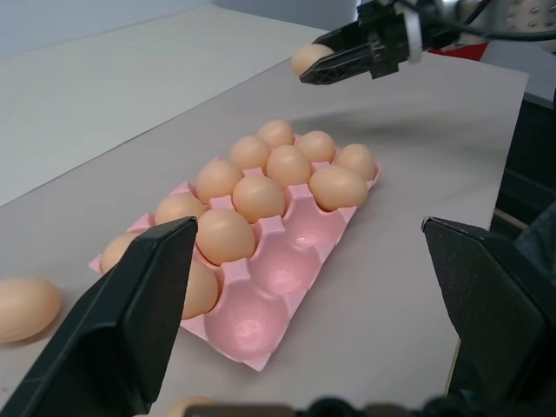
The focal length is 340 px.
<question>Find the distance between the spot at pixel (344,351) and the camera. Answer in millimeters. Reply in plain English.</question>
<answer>Relative to the camera, the spot at pixel (344,351) sits at a depth of 216 mm.</answer>
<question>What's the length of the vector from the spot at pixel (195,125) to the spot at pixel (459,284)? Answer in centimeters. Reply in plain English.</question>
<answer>Between the spot at pixel (195,125) and the spot at pixel (459,284), the distance is 38.8 cm.</answer>
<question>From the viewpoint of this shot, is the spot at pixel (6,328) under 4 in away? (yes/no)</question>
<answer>No</answer>
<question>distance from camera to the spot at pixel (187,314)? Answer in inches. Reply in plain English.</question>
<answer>The camera is separated from the spot at pixel (187,314) by 7.6 in.</answer>
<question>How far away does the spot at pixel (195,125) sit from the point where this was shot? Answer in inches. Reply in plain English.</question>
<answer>The spot at pixel (195,125) lies at roughly 16.6 in from the camera.</answer>
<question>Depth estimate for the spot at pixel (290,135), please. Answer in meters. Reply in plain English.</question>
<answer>From the lens, the spot at pixel (290,135) is about 0.342 m away.</answer>
